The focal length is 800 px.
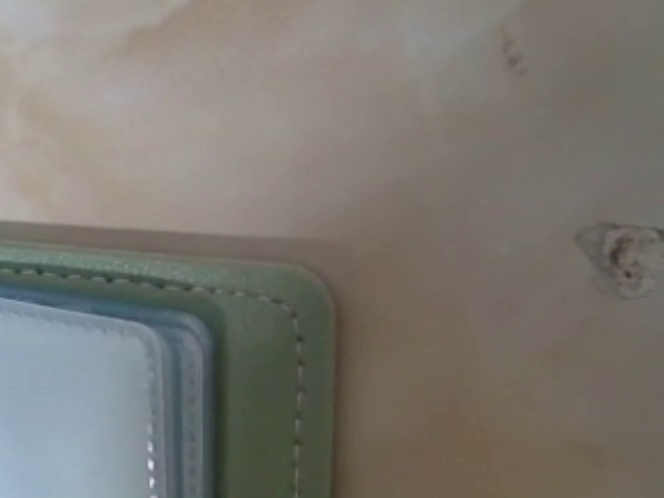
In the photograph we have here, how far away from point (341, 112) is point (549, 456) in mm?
41

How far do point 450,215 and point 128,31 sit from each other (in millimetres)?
38

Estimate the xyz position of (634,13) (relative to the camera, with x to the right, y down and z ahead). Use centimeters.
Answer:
(2.6, -2.0, 7.2)

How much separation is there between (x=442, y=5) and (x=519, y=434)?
43mm

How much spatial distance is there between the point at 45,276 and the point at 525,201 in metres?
0.053

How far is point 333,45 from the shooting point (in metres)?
0.079

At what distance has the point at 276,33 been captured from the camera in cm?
8.0

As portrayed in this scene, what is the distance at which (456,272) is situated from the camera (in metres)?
0.080

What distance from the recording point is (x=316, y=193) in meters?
0.082

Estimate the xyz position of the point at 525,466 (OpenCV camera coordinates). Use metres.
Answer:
(0.020, 0.023, 0.082)

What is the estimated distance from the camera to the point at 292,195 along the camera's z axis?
0.271 feet

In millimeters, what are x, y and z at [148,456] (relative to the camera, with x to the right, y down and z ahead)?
(-21, 23, 88)

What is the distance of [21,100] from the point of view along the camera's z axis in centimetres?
8.9

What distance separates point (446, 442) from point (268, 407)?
0.064 feet

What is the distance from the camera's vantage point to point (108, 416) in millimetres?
88

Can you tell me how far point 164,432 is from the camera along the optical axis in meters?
0.086

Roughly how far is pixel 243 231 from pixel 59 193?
0.023m

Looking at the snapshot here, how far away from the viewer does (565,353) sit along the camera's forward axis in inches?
3.09
